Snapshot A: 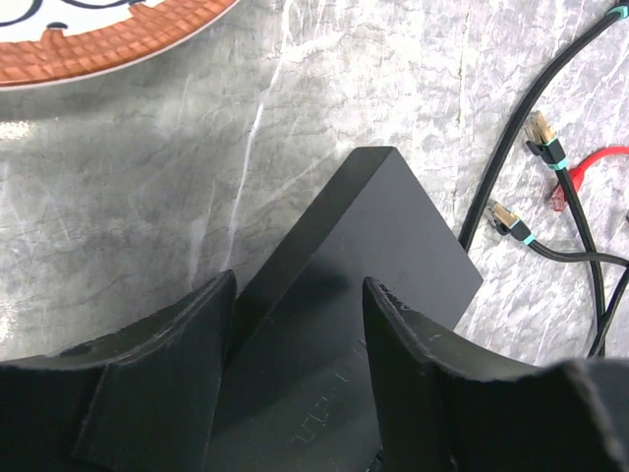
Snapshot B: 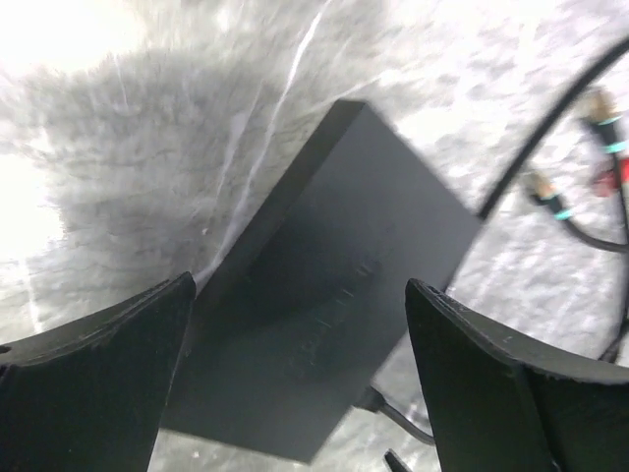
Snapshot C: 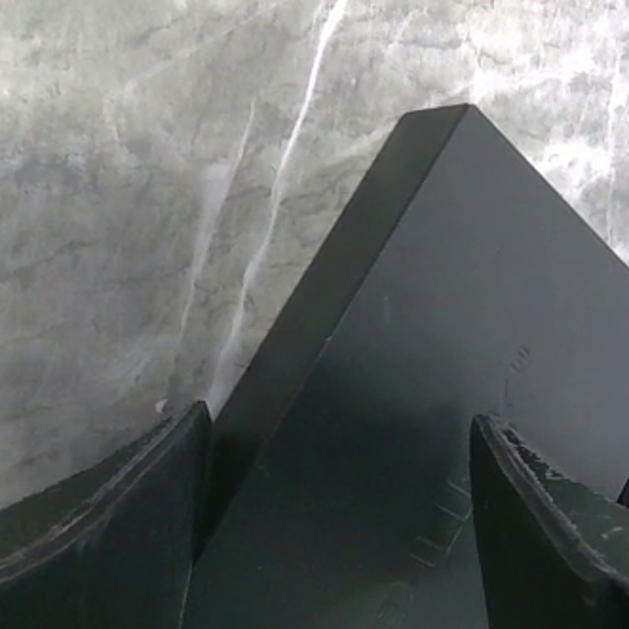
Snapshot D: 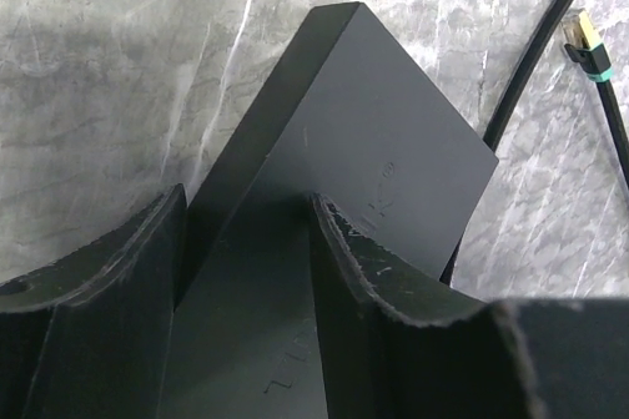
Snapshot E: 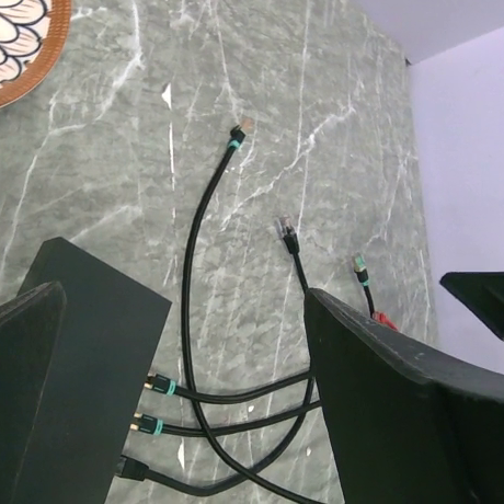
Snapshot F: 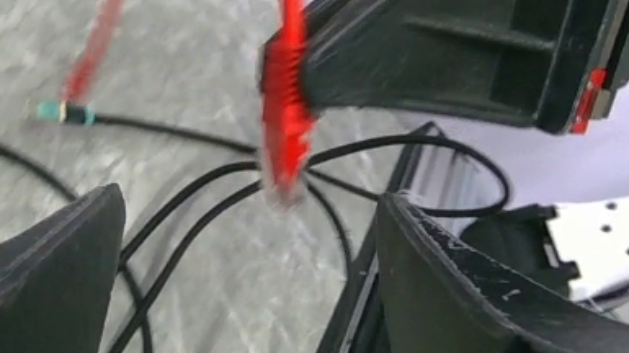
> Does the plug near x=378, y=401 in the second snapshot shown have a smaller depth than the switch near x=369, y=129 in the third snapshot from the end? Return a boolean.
False
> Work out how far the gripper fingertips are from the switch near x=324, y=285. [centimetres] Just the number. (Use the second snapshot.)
2.3
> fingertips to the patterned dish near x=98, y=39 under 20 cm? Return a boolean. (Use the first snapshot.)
True
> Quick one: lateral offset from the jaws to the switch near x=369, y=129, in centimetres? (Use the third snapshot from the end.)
3.9 right
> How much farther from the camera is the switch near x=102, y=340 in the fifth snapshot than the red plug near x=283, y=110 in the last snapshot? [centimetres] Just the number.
12.3
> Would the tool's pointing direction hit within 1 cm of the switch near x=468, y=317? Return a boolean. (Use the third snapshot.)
False
